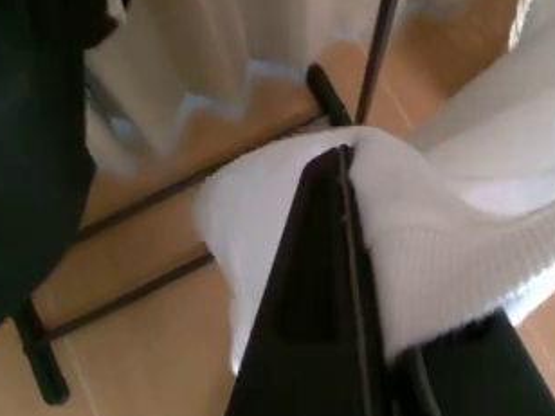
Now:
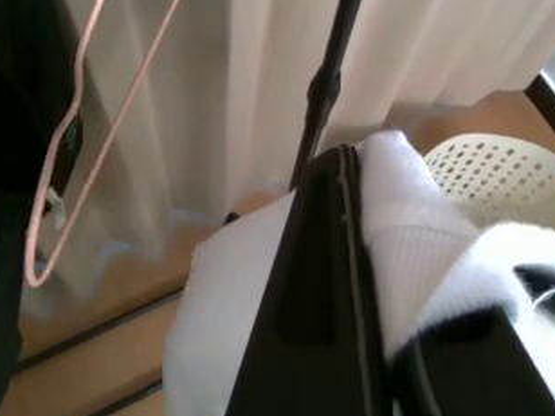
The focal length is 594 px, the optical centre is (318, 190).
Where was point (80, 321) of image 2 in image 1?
[163, 178]
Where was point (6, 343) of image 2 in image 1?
[69, 152]
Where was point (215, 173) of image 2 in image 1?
[295, 12]
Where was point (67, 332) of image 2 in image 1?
[151, 189]
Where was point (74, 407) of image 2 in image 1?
[163, 262]
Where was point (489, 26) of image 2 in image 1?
out of view
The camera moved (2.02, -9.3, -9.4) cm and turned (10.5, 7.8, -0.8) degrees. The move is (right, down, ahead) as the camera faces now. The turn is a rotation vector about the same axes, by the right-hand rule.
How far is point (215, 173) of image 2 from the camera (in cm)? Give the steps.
In image 1: (295, 12)
Lens distortion: small
With the camera's turn undone = (295, 12) rotated by (-10.5, -7.8, 0.8) degrees = (217, 123)
Disparity in y = 123 - 173 = -50 px
Pixels from centre = 123 - 190 = -67 px
Depth = (focal length × move down - pixels from centre × move ahead) / disparity = (594 × (-9.3) - (-67) × (-9.4)) / (-50) = (-5524.2 - 629.8) / (-50) = -6154 / (-50) = 123.1 cm
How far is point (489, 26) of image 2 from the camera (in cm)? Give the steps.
In image 1: out of view, so can't triangulate
Depth ≈ 129.1 cm
